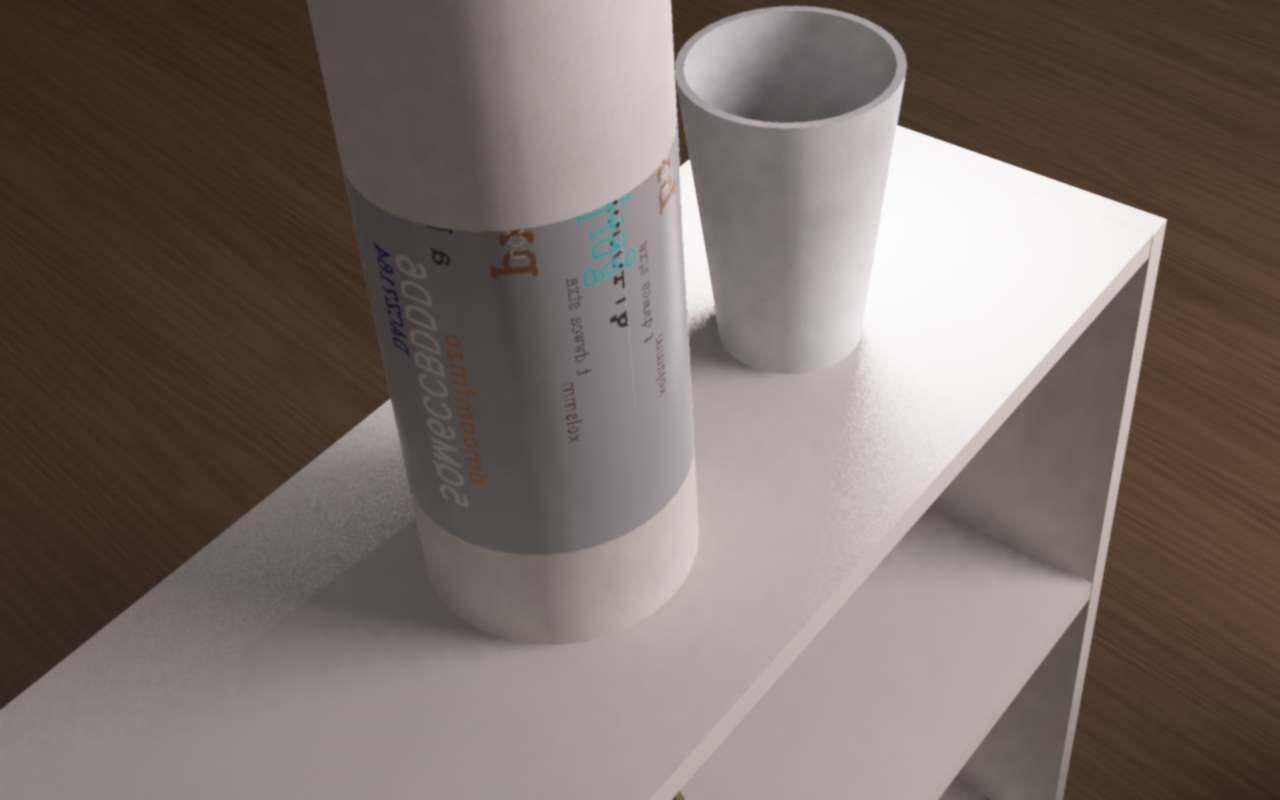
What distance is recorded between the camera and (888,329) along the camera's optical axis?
2.032 ft

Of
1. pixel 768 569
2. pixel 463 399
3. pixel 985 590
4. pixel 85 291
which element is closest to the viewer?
pixel 463 399

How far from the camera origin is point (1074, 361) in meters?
0.71

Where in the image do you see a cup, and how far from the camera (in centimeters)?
[790, 178], 53.8 centimeters

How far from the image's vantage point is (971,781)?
934 mm

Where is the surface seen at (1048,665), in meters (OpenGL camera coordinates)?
(0.199, -0.129, -0.836)

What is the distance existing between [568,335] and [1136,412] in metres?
0.81

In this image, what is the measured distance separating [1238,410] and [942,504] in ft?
1.42

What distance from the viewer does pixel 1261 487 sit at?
110.7cm

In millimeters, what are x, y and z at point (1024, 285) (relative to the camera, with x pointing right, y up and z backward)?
(142, 42, -633)

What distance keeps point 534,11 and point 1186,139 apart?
1.13 m

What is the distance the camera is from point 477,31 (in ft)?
1.24

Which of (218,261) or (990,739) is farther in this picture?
(218,261)

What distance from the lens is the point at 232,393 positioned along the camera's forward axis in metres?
1.24

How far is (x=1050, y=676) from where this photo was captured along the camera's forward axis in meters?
0.84

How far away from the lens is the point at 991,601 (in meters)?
0.78

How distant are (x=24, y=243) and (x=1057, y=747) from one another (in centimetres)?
92.8

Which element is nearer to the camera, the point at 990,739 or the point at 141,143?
the point at 990,739
